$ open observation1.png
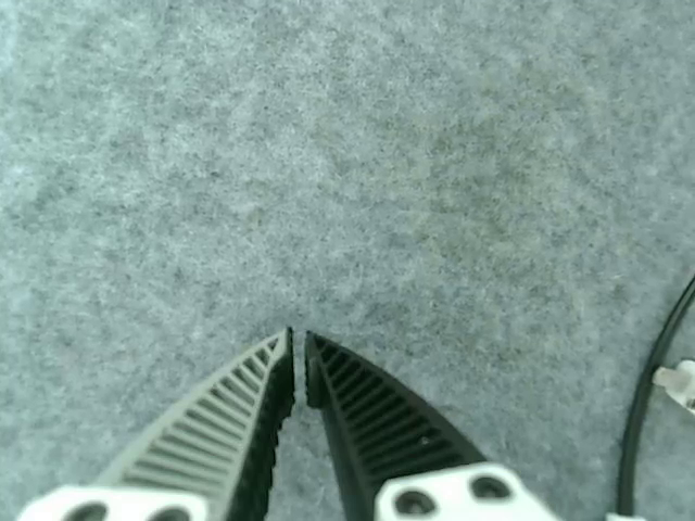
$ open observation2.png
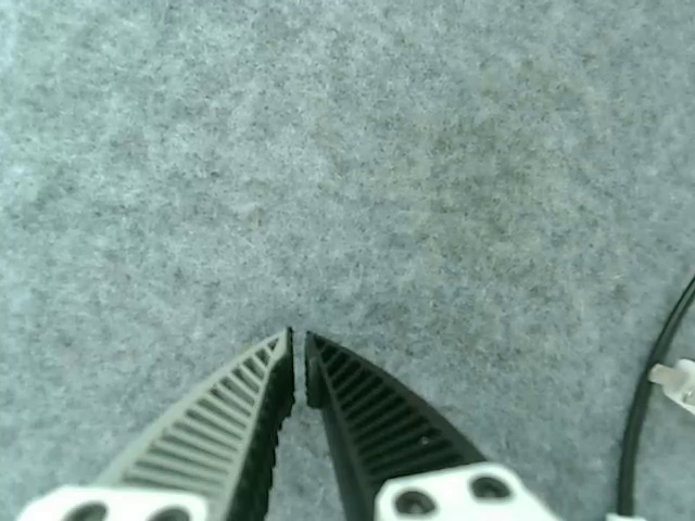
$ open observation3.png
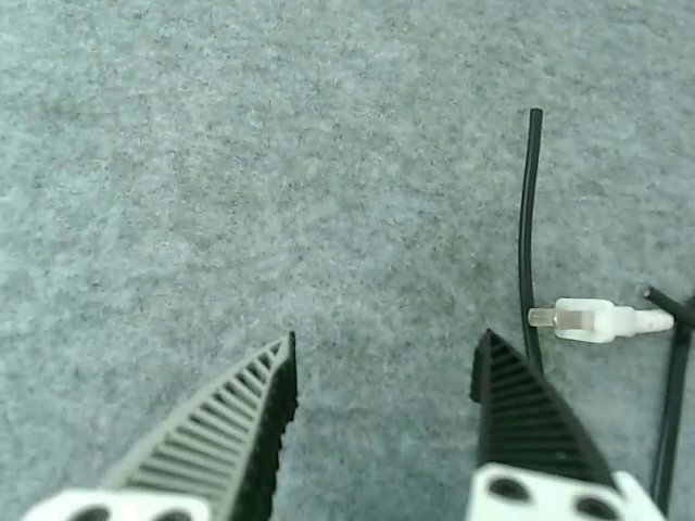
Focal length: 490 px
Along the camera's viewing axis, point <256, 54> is 23.3 cm out.
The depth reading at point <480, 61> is 24.7 cm.
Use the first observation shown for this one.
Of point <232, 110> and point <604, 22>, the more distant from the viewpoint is point <604, 22>.
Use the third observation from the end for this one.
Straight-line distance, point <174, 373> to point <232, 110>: 8.1 cm.
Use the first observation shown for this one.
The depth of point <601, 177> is 17.7 cm.
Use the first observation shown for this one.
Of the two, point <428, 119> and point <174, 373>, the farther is point <428, 119>.
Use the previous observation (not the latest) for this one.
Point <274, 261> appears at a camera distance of 14.9 cm.
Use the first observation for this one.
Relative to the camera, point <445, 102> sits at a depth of 16.8 cm.
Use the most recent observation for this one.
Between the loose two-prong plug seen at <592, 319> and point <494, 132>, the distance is 10.0 cm.
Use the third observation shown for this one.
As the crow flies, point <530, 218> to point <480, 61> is 9.3 cm.
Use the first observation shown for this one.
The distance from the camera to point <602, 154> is 17.8 cm.
